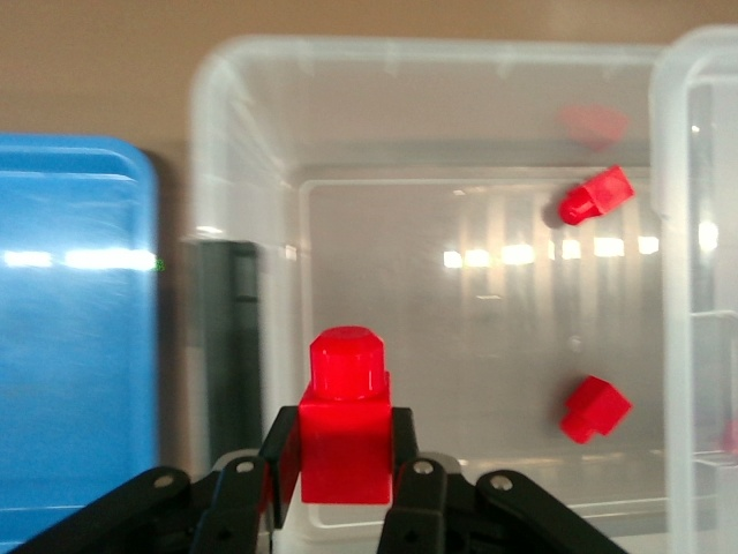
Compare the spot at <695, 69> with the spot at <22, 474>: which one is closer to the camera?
The spot at <695, 69>

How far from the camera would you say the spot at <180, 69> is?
0.378 m

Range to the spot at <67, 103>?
0.370 m

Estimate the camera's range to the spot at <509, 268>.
0.402 m

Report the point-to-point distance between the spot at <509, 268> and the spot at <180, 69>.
0.333 m

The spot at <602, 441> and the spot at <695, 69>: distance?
0.317 m

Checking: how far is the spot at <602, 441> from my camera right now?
0.410 m

